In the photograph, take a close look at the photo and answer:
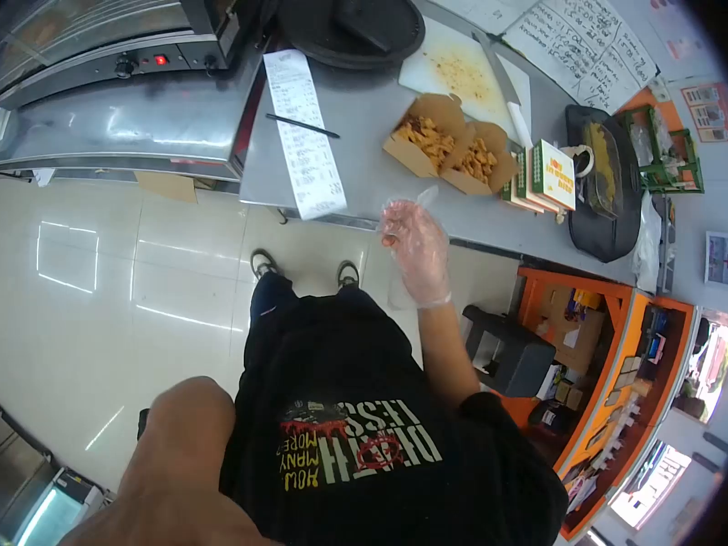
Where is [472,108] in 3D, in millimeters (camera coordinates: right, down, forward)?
(243, -351, 497)

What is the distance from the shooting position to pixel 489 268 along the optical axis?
1562 millimetres

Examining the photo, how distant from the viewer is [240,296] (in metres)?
1.236

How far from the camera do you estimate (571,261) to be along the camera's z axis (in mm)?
635

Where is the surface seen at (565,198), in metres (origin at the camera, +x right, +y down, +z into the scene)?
(0.384, -0.138, 0.415)

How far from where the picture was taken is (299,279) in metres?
1.346

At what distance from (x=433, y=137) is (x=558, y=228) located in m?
0.432

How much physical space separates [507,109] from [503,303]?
132.7 centimetres

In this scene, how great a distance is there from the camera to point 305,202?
17.30 inches

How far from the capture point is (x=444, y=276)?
1.155ft

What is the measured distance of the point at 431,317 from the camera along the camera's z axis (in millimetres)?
377

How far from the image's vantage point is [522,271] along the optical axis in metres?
1.539

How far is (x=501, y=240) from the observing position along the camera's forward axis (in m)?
0.549

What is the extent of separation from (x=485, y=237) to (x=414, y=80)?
35.1 cm

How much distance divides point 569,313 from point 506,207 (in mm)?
1191

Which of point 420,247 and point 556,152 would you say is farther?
point 556,152

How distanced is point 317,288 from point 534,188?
44.69 inches

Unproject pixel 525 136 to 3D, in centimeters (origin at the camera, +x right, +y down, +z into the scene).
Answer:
(37.5, -30.6, 50.6)

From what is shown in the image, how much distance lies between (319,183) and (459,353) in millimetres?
344
